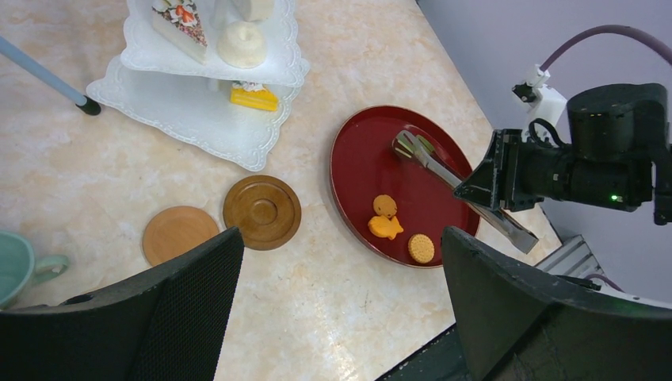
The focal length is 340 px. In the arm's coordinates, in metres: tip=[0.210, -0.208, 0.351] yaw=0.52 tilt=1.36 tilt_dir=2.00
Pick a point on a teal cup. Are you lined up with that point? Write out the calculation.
Teal cup: pixel (24, 271)
Where the gripper would land if lowered straight down: (236, 318)
Gap right in the image ≈ -0.216 m
Gap up in the image ≈ 0.028 m
Image right, in the arm's axes = (cos(yaw), sin(yaw)) = (cos(0.52), sin(0.52)) = (0.868, 0.497)
Image up, in the arm's axes = (-sin(yaw), cos(yaw)) = (-0.497, 0.868)
Move = gap right × image right + gap up × image up = -0.216 × (0.868, 0.497) + 0.028 × (-0.497, 0.868) = (-0.201, -0.083) m
Goal = tip + move = (0.210, -0.208) + (-0.201, -0.083) = (0.009, -0.291) m
Distance to move = √((-0.201)² + (-0.083)²) = 0.217 m
Lined up (within 0.02 m)? 0.217 ≥ 0.02, so no
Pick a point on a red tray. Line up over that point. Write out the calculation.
Red tray: pixel (369, 174)
Where the gripper would land if lowered straight down: (236, 318)
Gap right in the image ≈ 0.187 m
Gap up in the image ≈ 0.241 m
Image right, in the arm's axes = (cos(yaw), sin(yaw)) = (cos(0.52), sin(0.52)) = (0.868, 0.497)
Image up, in the arm's axes = (-sin(yaw), cos(yaw)) = (-0.497, 0.868)
Move = gap right × image right + gap up × image up = 0.187 × (0.868, 0.497) + 0.241 × (-0.497, 0.868) = (0.043, 0.302) m
Goal = tip + move = (0.210, -0.208) + (0.043, 0.302) = (0.253, 0.094) m
Distance to move = √(0.043² + 0.302²) = 0.305 m
Lined up before moving (within 0.02 m)? 0.305 ≥ 0.02, so no
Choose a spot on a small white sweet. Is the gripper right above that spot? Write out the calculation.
Small white sweet: pixel (241, 44)
Where the gripper would land if lowered straight down: (236, 318)
Gap right in the image ≈ -0.057 m
Gap up in the image ≈ 0.283 m
Image right, in the arm's axes = (cos(yaw), sin(yaw)) = (cos(0.52), sin(0.52)) = (0.868, 0.497)
Image up, in the arm's axes = (-sin(yaw), cos(yaw)) = (-0.497, 0.868)
Move = gap right × image right + gap up × image up = -0.057 × (0.868, 0.497) + 0.283 × (-0.497, 0.868) = (-0.190, 0.217) m
Goal = tip + move = (0.210, -0.208) + (-0.190, 0.217) = (0.020, 0.009) m
Distance to move = √((-0.190)² + 0.217²) = 0.288 m
Lined up (within 0.02 m)? 0.288 ≥ 0.02, so no
